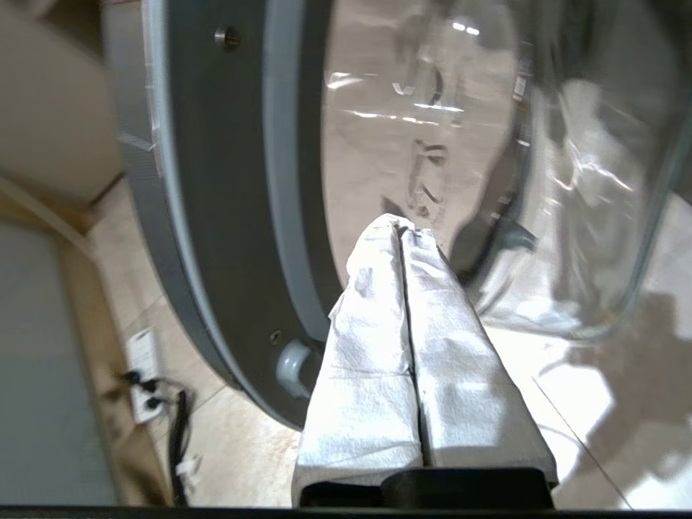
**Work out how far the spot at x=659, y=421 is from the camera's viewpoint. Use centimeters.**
70.7 cm

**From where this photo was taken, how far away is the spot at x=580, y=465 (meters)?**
0.741 m

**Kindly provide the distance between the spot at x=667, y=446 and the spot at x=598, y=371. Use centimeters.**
14.0 cm

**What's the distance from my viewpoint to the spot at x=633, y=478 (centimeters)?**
70.2 cm

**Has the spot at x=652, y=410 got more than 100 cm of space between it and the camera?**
No

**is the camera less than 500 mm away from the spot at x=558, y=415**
No

